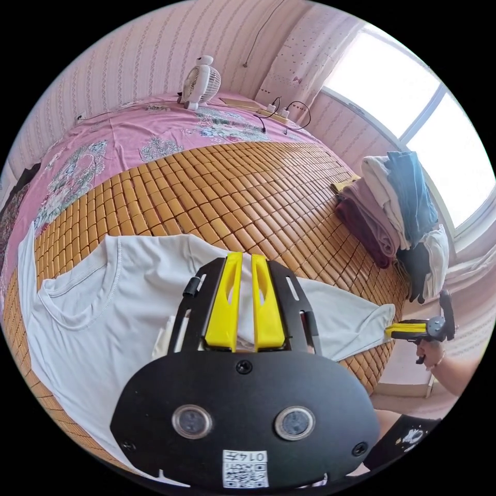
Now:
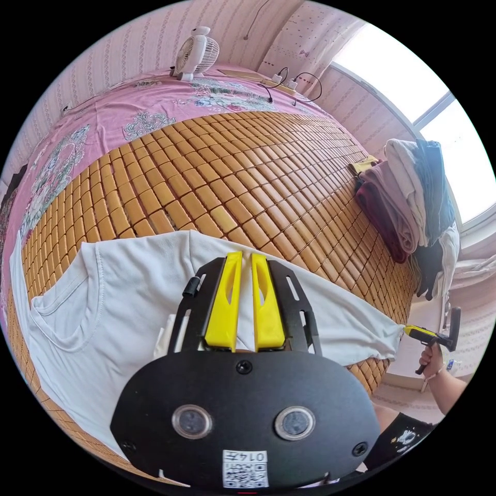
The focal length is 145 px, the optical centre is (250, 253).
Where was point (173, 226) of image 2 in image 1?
[181, 231]
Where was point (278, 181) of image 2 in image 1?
[265, 200]
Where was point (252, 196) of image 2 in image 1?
[243, 211]
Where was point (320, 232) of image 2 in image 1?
[299, 240]
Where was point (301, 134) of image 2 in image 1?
[288, 161]
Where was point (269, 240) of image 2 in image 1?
[255, 244]
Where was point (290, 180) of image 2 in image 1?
[275, 199]
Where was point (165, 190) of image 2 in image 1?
[177, 204]
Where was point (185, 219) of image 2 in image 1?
[191, 227]
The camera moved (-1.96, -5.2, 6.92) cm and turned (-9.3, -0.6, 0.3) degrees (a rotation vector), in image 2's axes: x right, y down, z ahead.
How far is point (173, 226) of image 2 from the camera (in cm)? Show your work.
Match in image 1: (181, 231)
Lens distortion: too large to triangulate
Depth ≈ 22.5 cm
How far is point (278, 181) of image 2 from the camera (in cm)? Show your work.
Match in image 1: (265, 200)
Lens distortion: too large to triangulate
Depth ≈ 31.9 cm
